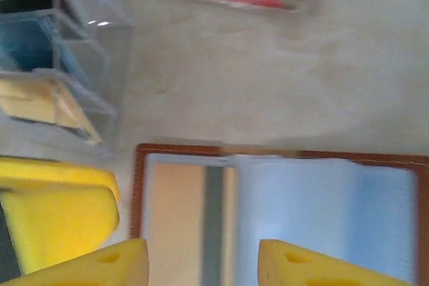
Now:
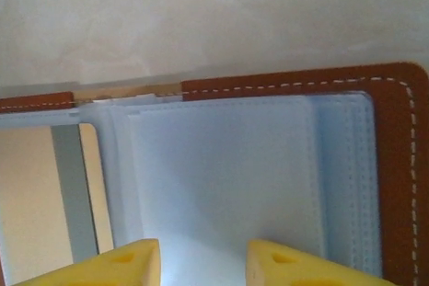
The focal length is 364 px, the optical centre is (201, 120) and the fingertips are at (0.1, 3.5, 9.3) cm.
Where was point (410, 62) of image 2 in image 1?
out of view
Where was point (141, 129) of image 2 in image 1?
[258, 174]
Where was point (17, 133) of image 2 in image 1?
[177, 168]
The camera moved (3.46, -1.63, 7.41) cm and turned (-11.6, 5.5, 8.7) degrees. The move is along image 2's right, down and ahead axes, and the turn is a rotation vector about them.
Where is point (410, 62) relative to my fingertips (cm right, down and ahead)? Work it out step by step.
Same point in image 1: out of view, so can't triangulate
Depth ≈ 7.6 cm
Right of the camera = (x − centre x) × depth ÷ focal length = (410 − 201) × 7.6 ÷ 364 = 4.4 cm
Down from the camera = (y − centre y) × depth ÷ focal length = (62 − 120) × 7.6 ÷ 364 = -1.2 cm
From the fingertips = (right, down, depth) − fingertips = (4.4, -1.2, 7.6) − (0.1, 3.5, 9.3) = (4.3, -4.7, -1.7) cm
Between the fingers? no
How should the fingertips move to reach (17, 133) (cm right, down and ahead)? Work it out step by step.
Same point in image 1: (177, 168)
Lens distortion: small
Without the rotation = (177, 168) rotated by (11.6, -5.5, -8.7) degrees = (144, 100)
Parallax in x = 144 − 17 = 127 px
Pixels from centre = 144 − 201 = -57 px
Depth = (focal length × move right − pixels from centre × move ahead) ÷ parallax = (364 × 3.46 − (-57) × 7.41) ÷ 127 = (1259.44 − (-422.37)) ÷ 127 = 1681.81 ÷ 127 = 13.2 cm
Right of the camera = (x − centre x) × depth ÷ focal length = (17 − 201) × 13.2 ÷ 364 = -6.7 cm
Down from the camera = (y − centre y) × depth ÷ focal length = (133 − 120) × 13.2 ÷ 364 = 0.5 cm
From the fingertips = (right, down, depth) − fingertips = (-6.7, 0.5, 13.2) − (0.1, 3.5, 9.3) = (-6.8, -3.0, 3.9) cm
Between the fingers? no
